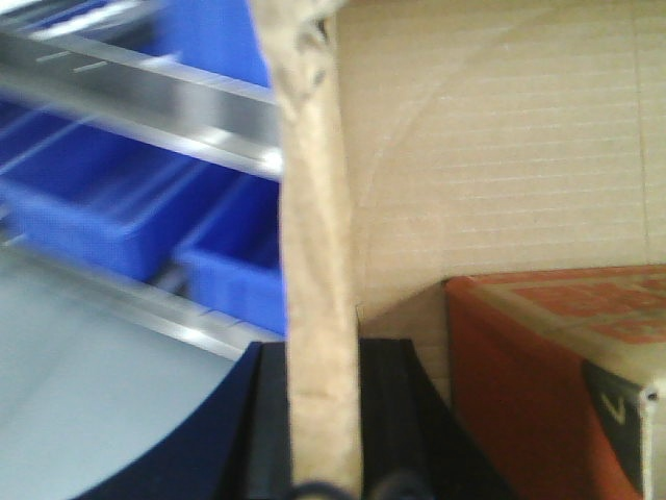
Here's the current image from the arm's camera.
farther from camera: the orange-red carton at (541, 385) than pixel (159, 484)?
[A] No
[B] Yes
B
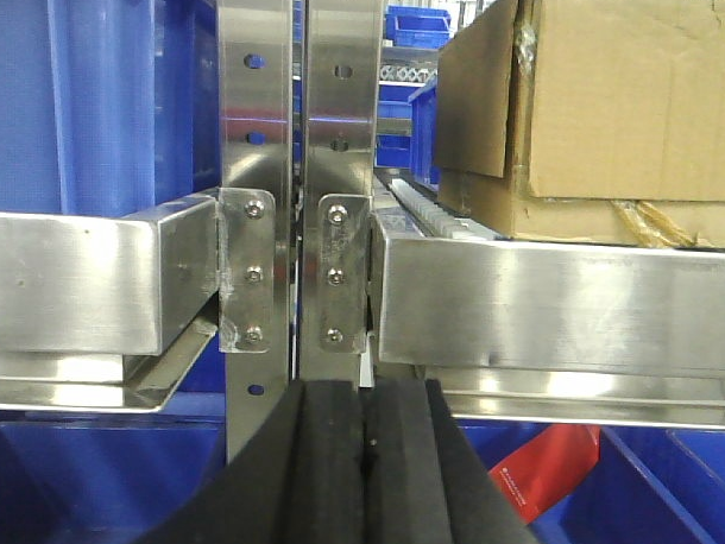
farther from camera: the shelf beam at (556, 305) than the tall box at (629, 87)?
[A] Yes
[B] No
B
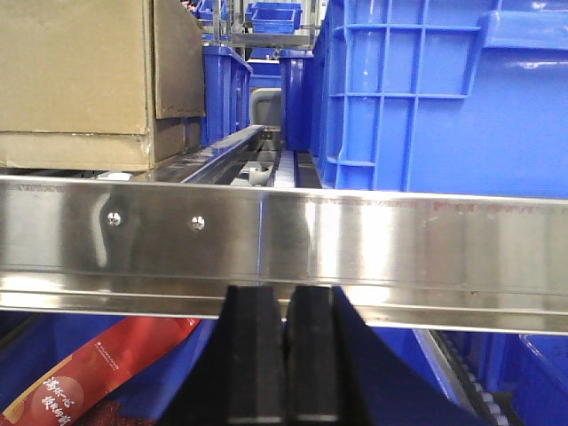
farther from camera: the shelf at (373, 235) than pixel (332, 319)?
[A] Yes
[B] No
A
